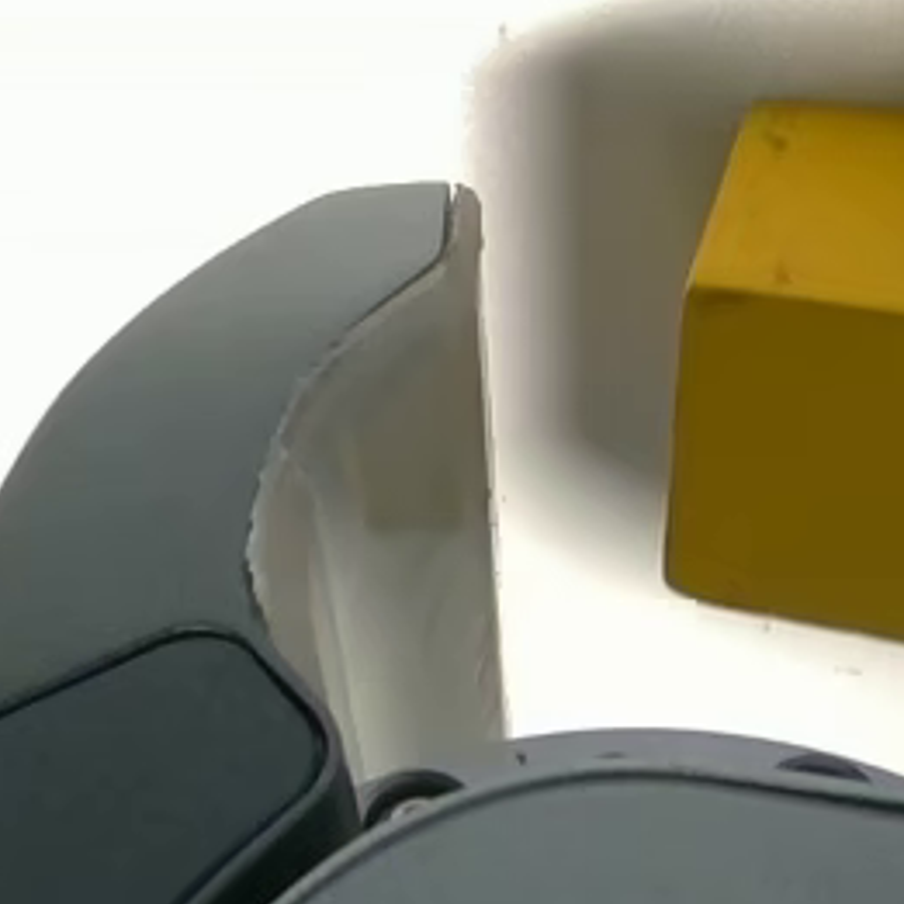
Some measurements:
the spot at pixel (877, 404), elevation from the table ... 3.9cm
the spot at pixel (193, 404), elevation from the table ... 8.1cm
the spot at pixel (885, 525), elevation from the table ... 3.9cm
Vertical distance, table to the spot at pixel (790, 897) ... 10.9cm
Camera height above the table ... 14.3cm
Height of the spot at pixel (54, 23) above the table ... 0.0cm
